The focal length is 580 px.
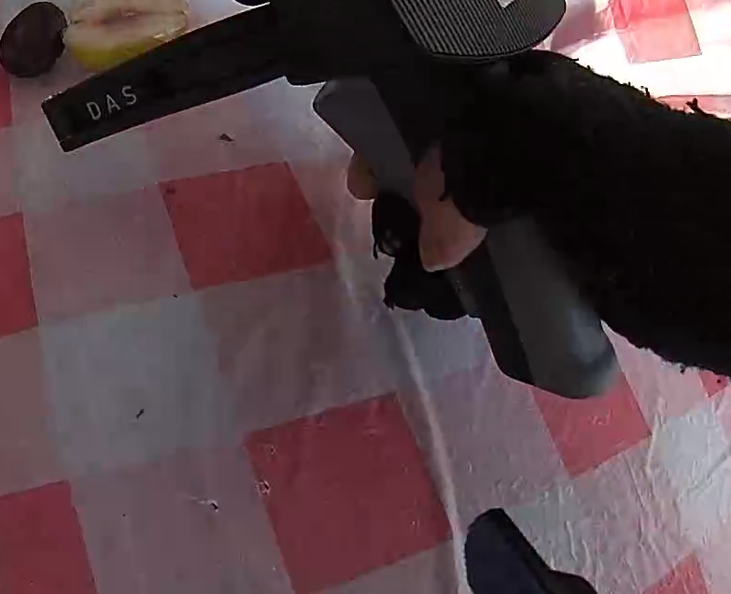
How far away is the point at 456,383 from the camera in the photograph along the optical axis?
0.692ft

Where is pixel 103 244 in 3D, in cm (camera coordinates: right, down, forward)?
(-9.7, -2.1, 19.9)

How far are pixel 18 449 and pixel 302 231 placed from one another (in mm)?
134

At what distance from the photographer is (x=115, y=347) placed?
0.586ft

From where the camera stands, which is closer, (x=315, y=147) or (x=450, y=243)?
(x=450, y=243)

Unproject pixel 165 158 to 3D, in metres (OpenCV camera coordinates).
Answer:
(-0.082, -0.060, 0.230)

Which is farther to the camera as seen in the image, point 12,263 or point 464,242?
point 12,263

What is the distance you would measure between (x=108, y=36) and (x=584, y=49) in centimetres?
30.4

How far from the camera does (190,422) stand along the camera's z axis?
0.173m

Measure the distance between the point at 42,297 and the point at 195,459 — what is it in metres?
0.081

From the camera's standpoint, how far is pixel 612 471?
8.40 inches

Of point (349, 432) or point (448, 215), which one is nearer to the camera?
point (448, 215)

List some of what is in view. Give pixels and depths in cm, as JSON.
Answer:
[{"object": "plum", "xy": [33, 39], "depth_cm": 22.2}, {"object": "halved fruit", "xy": [129, 21], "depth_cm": 23.6}]

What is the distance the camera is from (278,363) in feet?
0.636

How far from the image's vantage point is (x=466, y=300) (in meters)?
0.176

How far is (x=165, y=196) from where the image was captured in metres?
0.219

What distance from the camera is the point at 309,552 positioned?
16.3 cm

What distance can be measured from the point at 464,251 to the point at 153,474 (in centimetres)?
11.3
